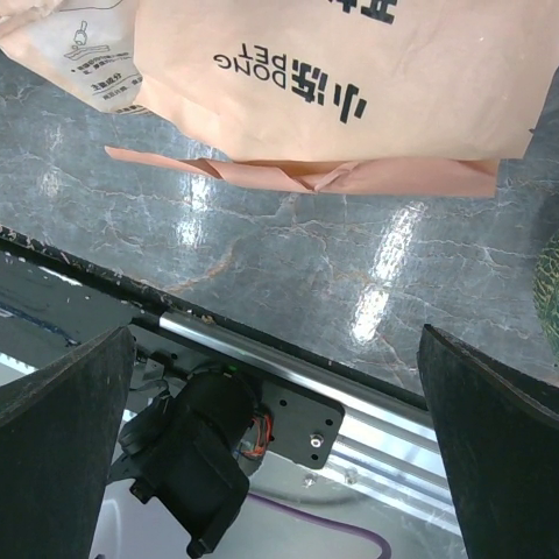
Input: find the forward offset of the paper bag @ (346,82) from the fingertips along the approach axis
Answer in a sentence.
Output: Ignoring sideways offset, the paper bag @ (346,82) is ahead of the fingertips along the gripper's pointing direction by 7.7 cm.
Input: Follow the gripper's pointing line: does it get within 3 cm of the paper bag @ (346,82)?
Output: no
